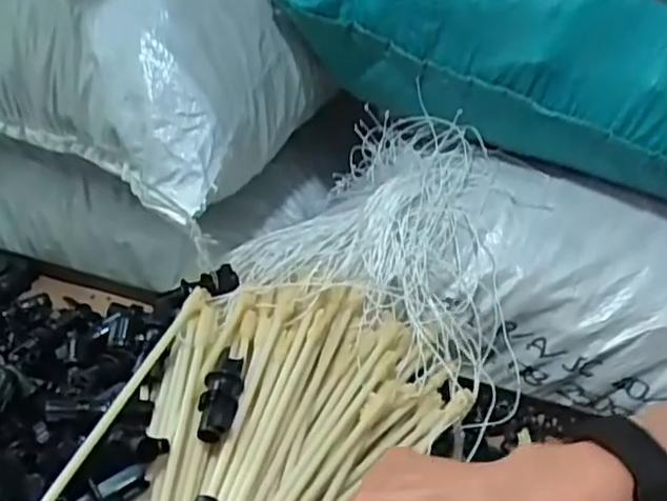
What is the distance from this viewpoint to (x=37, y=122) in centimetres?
58.4

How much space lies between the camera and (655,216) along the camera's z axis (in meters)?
0.594

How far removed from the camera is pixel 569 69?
0.553 m

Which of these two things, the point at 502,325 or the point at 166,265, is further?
the point at 166,265

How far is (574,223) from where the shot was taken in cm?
59.7

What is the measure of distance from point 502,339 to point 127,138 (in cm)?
34.0

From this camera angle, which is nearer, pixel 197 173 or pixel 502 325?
pixel 197 173

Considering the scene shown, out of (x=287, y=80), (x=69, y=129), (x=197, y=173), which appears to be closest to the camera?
(x=197, y=173)

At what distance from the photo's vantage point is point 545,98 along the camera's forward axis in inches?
22.38

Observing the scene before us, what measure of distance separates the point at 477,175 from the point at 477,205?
0.140 feet

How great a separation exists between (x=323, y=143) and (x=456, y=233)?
253 mm

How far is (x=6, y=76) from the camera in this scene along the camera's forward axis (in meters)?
0.574

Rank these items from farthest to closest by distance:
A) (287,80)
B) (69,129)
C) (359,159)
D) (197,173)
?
(359,159) → (287,80) → (69,129) → (197,173)

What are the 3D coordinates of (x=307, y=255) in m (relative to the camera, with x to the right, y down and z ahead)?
(-0.020, 0.004, 0.553)

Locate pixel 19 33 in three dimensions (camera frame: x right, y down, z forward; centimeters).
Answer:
(-24.8, -17.2, 55.0)

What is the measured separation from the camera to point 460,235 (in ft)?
1.906

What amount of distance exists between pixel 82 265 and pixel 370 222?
30.5 cm

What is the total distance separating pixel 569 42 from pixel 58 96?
405 millimetres

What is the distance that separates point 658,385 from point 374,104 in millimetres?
357

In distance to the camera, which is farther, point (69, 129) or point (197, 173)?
point (69, 129)

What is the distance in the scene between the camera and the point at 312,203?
711 millimetres

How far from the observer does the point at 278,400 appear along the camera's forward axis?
454mm

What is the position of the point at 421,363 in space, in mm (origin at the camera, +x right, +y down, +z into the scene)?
(67, 87, 535)
